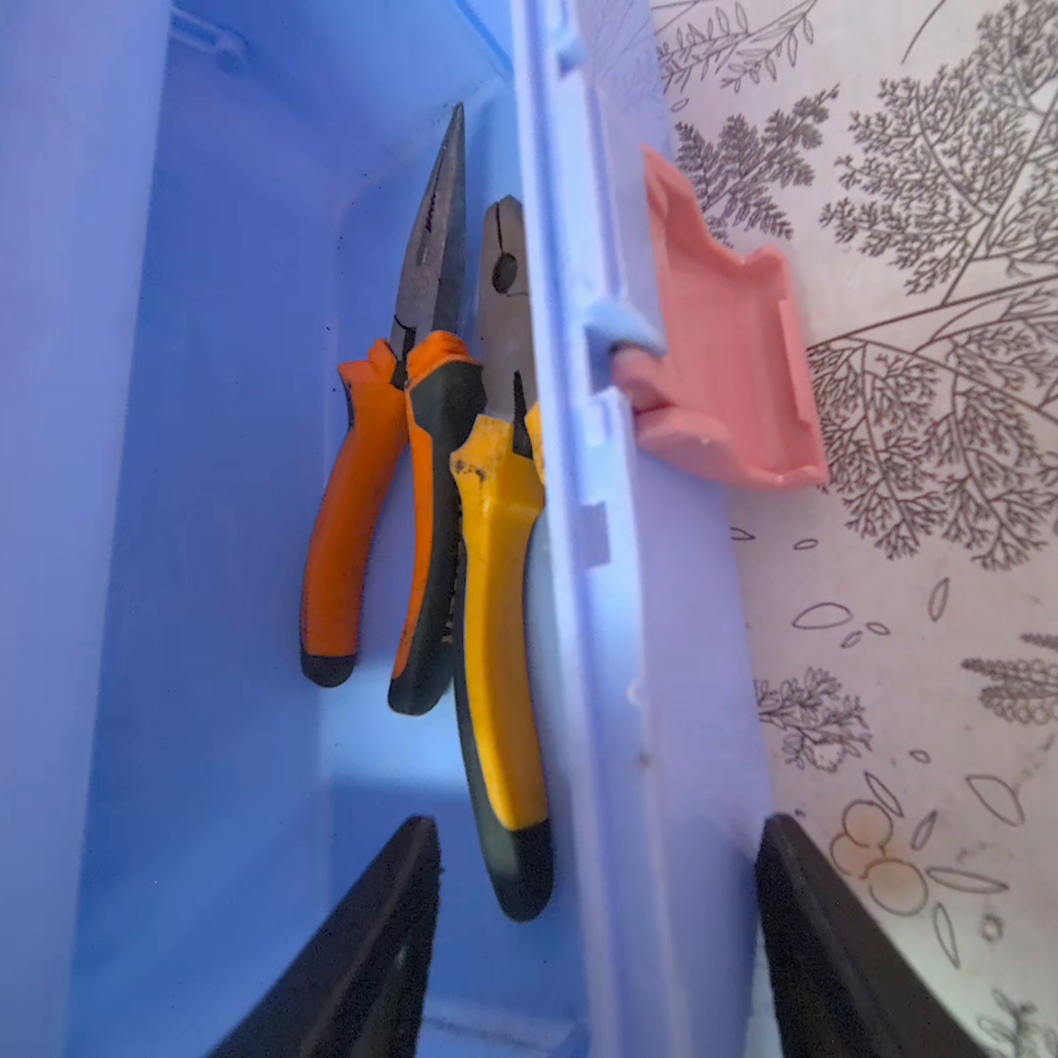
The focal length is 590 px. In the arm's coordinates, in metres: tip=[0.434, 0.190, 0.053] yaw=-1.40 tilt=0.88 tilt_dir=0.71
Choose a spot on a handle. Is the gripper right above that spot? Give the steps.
Handle: pixel (341, 538)
Spot straight below the gripper: (691, 809)
Error right in the image ≈ -0.088 m
Error up in the image ≈ 0.061 m
Image right, in the arm's axes = (cos(yaw), sin(yaw)) = (cos(-1.40), sin(-1.40)) = (0.170, -0.985)
Image up, in the arm's axes = (-sin(yaw), cos(yaw)) = (0.985, 0.170)
Move = error right × image right + error up × image up = -0.088 × (0.170, -0.985) + 0.061 × (0.985, 0.170) = (0.045, 0.097) m
New position = tip + move = (0.434, 0.190) + (0.045, 0.097) = (0.479, 0.287) m
Length of the move = √(0.045² + 0.097²) = 0.107 m
Lined up (within 0.02 m)? 0.107 ≥ 0.02, so no
